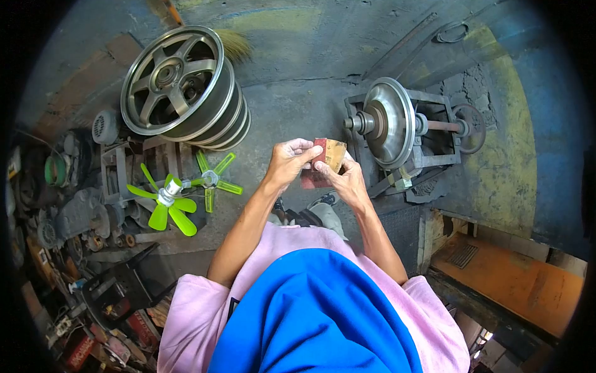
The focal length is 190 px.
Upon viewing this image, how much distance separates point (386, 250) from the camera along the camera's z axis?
36.1cm

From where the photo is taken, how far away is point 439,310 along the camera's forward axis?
19.1 centimetres

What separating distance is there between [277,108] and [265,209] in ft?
3.662

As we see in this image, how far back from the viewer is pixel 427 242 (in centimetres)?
142.7

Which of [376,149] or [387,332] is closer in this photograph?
[387,332]

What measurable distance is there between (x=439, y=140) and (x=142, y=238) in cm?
215.6

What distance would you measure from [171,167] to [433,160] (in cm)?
142.2

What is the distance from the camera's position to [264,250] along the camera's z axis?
0.369 metres

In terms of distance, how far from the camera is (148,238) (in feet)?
3.037

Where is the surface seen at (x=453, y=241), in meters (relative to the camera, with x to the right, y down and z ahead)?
(1.608, 0.546, 1.446)

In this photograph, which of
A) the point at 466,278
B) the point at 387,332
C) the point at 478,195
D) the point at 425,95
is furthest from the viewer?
the point at 466,278

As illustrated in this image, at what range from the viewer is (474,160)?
2.828ft

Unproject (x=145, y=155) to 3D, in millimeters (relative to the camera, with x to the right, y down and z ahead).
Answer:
(-1255, -274, 1211)

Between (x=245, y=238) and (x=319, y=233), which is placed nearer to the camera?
(x=245, y=238)

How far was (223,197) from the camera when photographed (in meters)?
1.316

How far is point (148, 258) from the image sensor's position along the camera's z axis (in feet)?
4.354

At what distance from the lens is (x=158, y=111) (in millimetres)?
651

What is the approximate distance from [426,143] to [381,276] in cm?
140.0

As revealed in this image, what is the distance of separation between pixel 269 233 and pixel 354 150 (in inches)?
44.83

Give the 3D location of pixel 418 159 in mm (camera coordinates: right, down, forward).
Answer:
(540, -125, 739)

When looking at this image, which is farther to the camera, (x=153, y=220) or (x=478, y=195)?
(x=478, y=195)

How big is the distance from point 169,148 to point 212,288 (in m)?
1.006

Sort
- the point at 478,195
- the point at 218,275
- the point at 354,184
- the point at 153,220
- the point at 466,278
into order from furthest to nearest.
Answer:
the point at 466,278 → the point at 478,195 → the point at 153,220 → the point at 354,184 → the point at 218,275
